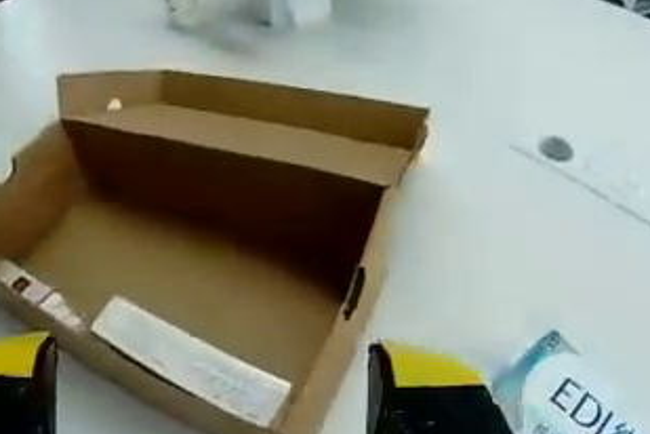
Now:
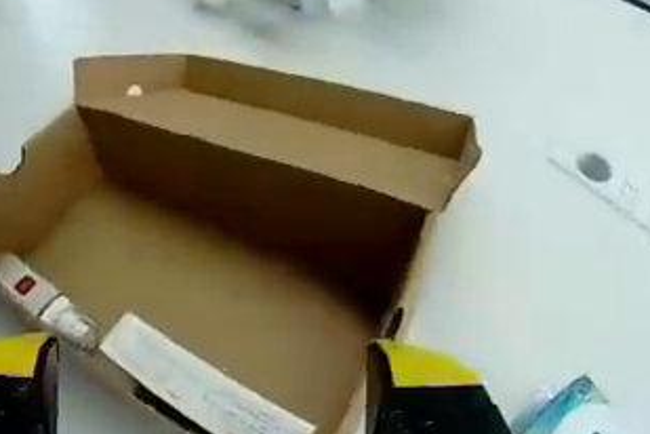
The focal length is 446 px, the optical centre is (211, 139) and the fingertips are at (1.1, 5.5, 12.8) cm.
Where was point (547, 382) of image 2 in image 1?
[517, 341]
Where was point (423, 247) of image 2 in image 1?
[381, 220]
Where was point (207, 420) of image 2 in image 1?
[190, 383]
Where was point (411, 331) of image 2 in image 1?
[379, 302]
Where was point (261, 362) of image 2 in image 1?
[238, 331]
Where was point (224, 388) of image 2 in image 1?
[205, 355]
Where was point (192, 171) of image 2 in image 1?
[171, 174]
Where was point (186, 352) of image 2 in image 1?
[169, 326]
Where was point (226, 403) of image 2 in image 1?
[208, 368]
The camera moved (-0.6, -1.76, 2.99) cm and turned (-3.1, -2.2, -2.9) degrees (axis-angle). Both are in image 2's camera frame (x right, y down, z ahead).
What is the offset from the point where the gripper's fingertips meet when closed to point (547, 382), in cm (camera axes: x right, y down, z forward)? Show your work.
Same point in image 1: (517, 341)
Lens distortion: too large to triangulate
Depth by eye: about 18.4 cm
Right of the camera: about 20.6 cm
Down from the camera: about 14.8 cm
From the fingertips = (right, down, depth) - fingertips = (20.6, 14.8, 18.4) - (1.1, 5.5, 12.8) = (19.5, 9.3, 5.6) cm
Between the fingers? no
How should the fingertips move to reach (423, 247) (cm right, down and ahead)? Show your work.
Same point in image 1: (381, 220)
Lens distortion: too large to triangulate
Depth by eye: about 19.1 cm
Right of the camera: about 10.1 cm
Down from the camera: about 5.1 cm
From the fingertips = (right, down, depth) - fingertips = (10.1, 5.1, 19.1) - (1.1, 5.5, 12.8) = (9.0, -0.4, 6.3) cm
Between the fingers? no
